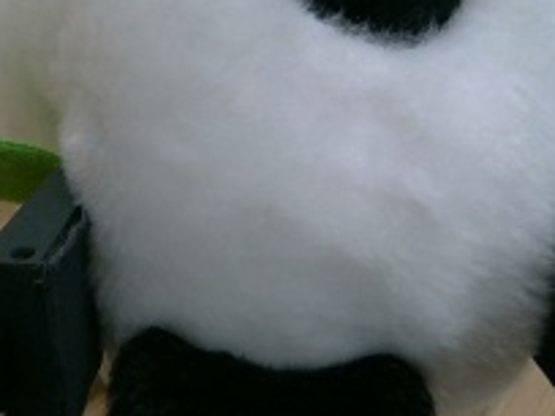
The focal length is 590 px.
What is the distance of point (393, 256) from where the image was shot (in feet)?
0.257

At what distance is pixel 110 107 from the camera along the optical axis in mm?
82

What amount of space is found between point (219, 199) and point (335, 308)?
0.071 feet

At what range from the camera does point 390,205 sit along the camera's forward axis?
0.077 metres

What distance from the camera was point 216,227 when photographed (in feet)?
0.257

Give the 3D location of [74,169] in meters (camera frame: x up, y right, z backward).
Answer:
(0.005, -0.028, -0.079)

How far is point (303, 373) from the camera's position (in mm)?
84

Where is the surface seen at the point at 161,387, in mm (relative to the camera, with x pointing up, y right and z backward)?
(-21, -14, -71)

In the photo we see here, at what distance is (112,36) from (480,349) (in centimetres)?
6.7

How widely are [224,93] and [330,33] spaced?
16mm

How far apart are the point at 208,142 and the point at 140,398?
1.27 inches

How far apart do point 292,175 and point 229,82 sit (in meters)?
0.014

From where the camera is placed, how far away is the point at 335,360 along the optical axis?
84 millimetres

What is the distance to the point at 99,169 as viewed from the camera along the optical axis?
76 millimetres

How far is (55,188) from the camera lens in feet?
0.276

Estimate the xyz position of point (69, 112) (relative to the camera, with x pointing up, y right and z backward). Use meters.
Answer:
(0.013, -0.029, -0.081)

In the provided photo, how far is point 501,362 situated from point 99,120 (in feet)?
0.214

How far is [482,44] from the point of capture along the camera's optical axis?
0.080m
